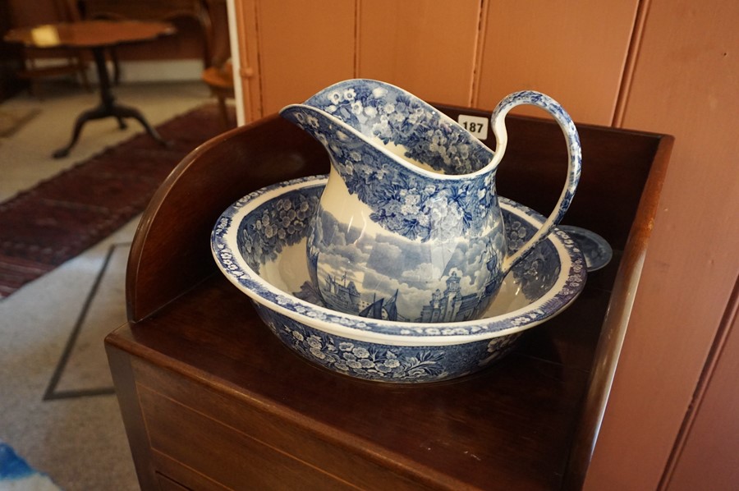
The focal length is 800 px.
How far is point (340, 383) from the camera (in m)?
0.832
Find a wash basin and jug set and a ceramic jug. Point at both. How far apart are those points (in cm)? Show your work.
Wash basin and jug set: at (401, 240), depth ~ 80.4 cm
Ceramic jug: at (413, 203), depth ~ 79.6 cm
Difference across the image ~ 3.8 cm
Depth difference = 80.4 - 79.6 = 0.8 cm
Straight-line distance = sqrt(difference across the image**2 + depth difference**2) = sqrt(3.8**2 + 0.8**2) = 3.9 cm
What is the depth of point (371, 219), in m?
0.813
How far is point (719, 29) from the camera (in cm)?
98.9
